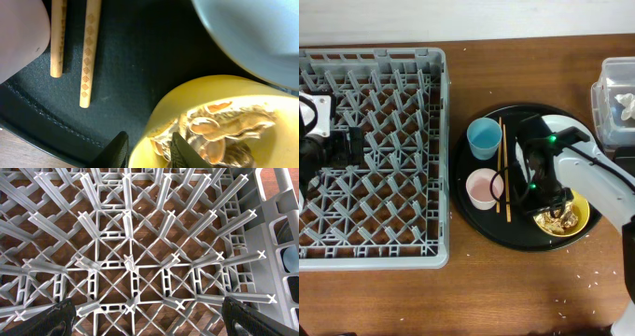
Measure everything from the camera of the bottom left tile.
Relative to the gripper, the grey dishwasher rack near <128, 261> is on the left.
The remaining forward travel before the fingers are even with the grey dishwasher rack near <128, 261> is 7.9cm.
